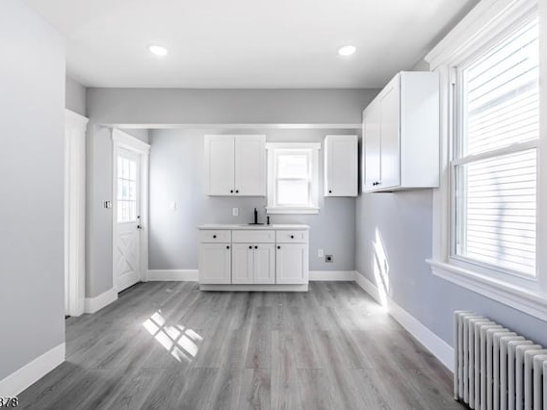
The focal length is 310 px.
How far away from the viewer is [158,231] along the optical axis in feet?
15.7

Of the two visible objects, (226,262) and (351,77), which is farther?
(226,262)

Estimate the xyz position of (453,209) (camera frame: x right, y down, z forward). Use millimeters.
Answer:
(1313, 32, 2234)

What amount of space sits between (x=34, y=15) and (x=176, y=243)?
131 inches

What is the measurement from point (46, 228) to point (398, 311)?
3132 mm

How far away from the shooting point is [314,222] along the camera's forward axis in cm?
476

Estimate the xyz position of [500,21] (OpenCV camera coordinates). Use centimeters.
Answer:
(128, -104, 172)

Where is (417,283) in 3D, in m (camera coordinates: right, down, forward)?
(1.27, 0.69, 2.69)

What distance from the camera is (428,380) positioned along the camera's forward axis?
2.05m

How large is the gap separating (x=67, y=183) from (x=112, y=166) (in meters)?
0.62

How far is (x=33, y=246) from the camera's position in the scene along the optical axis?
80.1 inches

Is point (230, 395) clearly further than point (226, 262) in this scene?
No

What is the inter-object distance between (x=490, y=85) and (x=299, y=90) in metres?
1.91

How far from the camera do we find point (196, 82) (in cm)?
323

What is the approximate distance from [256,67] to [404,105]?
1407 millimetres

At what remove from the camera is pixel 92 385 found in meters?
2.00

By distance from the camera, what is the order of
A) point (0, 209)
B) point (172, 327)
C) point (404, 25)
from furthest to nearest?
point (172, 327), point (404, 25), point (0, 209)

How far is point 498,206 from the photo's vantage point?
1816 millimetres

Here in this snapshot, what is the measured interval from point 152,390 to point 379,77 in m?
3.33

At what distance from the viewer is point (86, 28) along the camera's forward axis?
227cm

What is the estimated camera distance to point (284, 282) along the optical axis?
13.5 ft

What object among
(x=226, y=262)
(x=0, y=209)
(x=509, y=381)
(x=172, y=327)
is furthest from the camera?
(x=226, y=262)
